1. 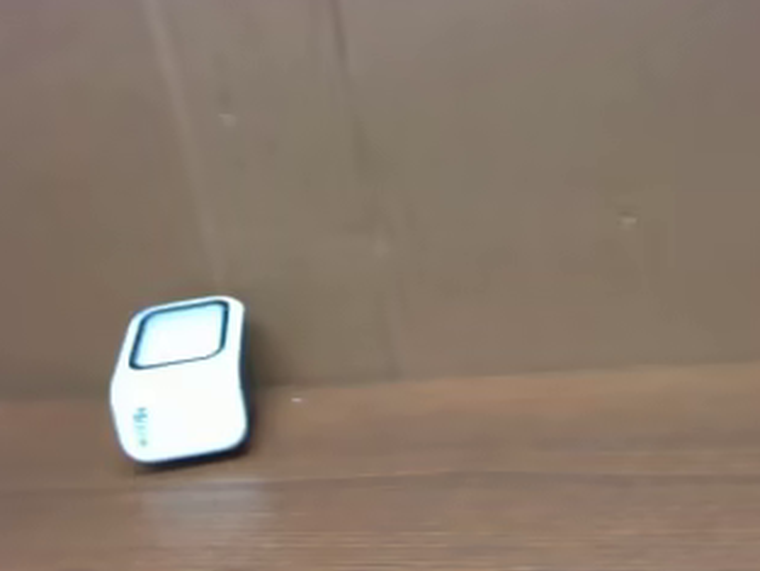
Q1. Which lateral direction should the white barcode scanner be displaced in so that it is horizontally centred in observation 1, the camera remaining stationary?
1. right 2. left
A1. 1.

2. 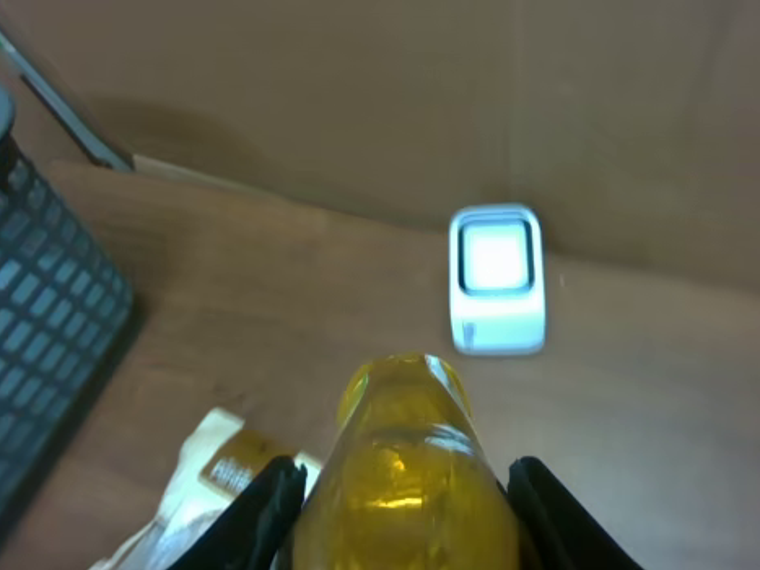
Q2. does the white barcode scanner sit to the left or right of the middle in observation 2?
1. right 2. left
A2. 1.

